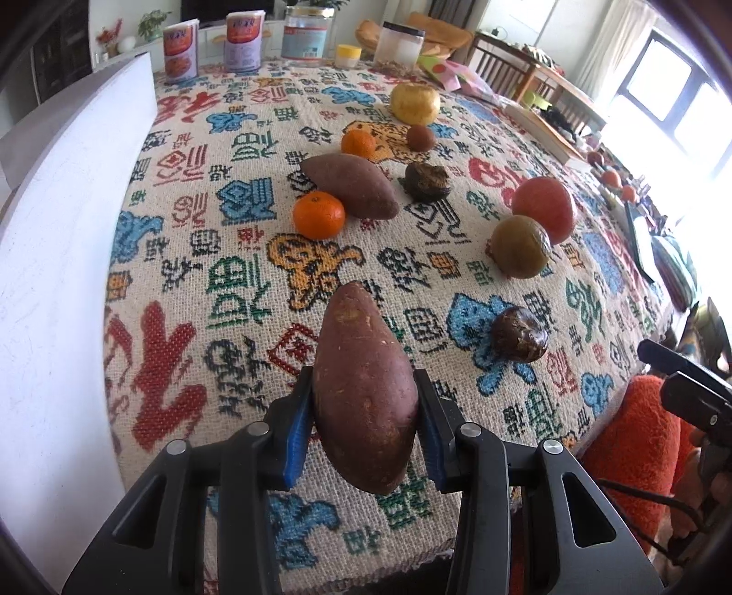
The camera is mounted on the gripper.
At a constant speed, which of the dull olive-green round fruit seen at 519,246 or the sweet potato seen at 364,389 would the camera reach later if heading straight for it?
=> The dull olive-green round fruit
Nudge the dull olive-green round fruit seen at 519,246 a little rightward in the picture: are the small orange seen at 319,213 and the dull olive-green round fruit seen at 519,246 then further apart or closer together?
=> Further apart
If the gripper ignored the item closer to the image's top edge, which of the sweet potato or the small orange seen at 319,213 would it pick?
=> The sweet potato
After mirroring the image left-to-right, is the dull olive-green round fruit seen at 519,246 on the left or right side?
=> Left
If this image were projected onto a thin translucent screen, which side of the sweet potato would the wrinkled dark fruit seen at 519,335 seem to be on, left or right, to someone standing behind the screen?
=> Left
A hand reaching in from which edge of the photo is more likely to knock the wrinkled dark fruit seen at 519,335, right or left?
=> Right
